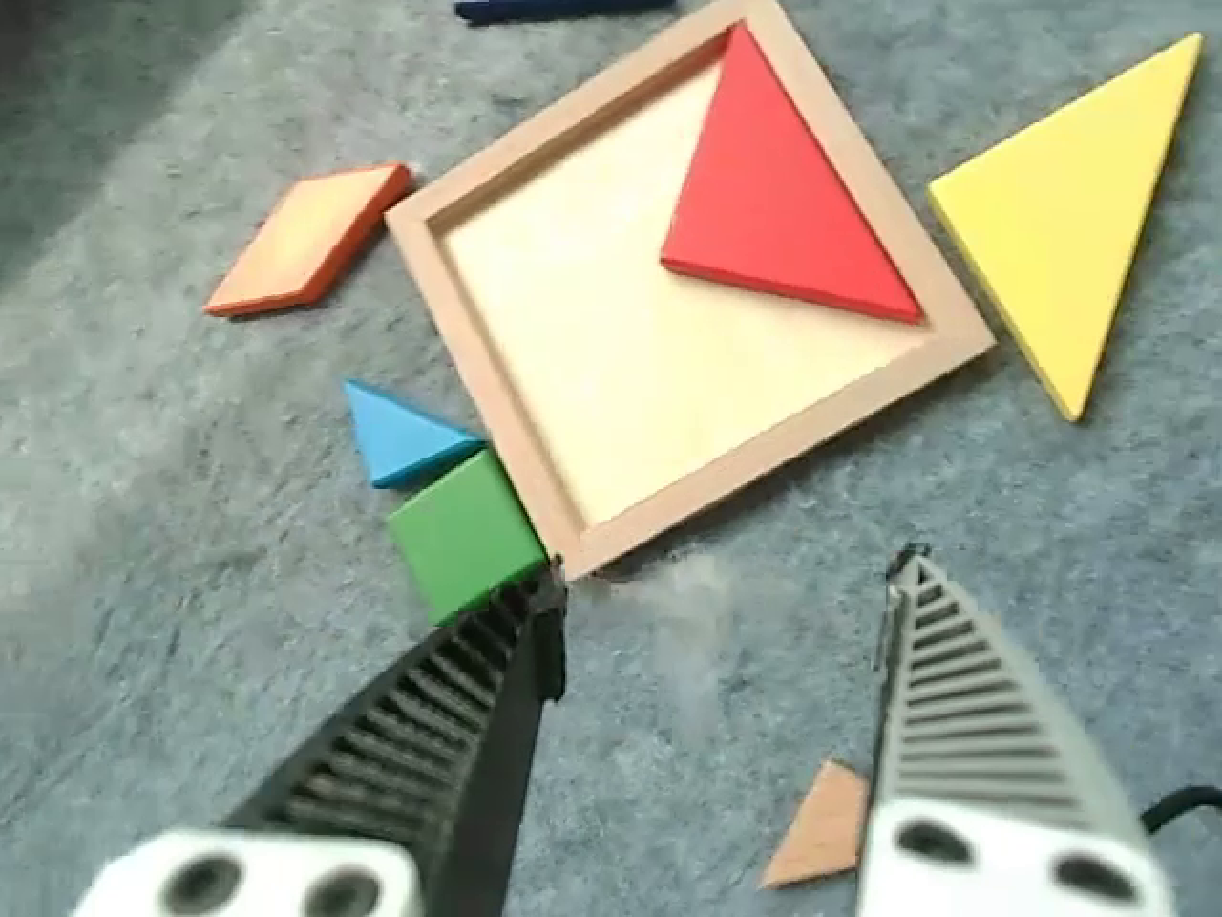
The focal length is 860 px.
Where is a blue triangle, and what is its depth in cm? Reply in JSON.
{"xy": [398, 436], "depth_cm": 24.0}
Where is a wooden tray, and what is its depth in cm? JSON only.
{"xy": [482, 388], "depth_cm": 23.4}
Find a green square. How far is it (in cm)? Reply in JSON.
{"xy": [463, 533], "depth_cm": 23.1}
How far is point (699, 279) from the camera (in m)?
0.23
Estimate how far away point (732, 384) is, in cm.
22.4
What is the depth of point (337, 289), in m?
0.26
